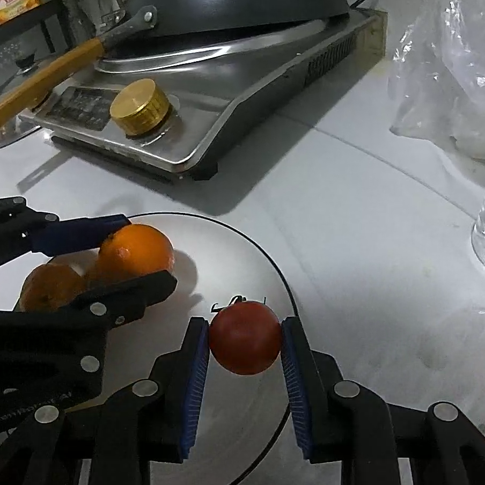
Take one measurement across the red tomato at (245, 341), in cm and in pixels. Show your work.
Real size ≈ 2.7 cm
Endpoints: (245, 300), (245, 374)
Apparent size = 374 − 300 = 74 px
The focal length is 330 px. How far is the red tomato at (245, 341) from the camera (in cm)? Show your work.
Distance from the camera = focal length × real size / apparent size = 330 × 2.7 / 74 = 12.0 cm
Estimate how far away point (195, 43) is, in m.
0.271
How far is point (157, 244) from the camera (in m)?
0.169
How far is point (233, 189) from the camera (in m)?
0.264
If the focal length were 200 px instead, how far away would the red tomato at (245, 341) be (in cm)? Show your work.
Distance from the camera = focal length × real size / apparent size = 200 × 2.7 / 74 = 7.3 cm
